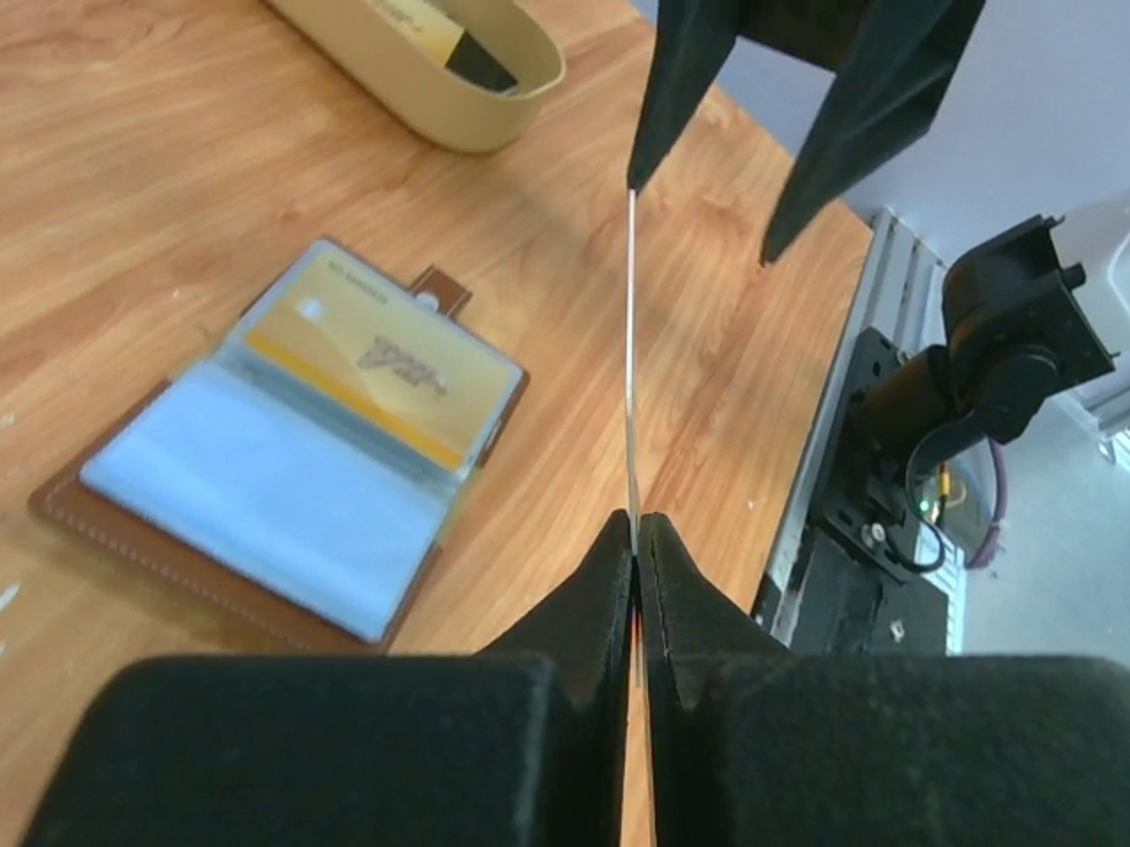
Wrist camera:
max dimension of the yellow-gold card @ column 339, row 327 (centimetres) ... 9.3
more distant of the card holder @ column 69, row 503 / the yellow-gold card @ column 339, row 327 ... yellow-gold card
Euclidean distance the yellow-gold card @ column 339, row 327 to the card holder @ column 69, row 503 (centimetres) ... 10.4
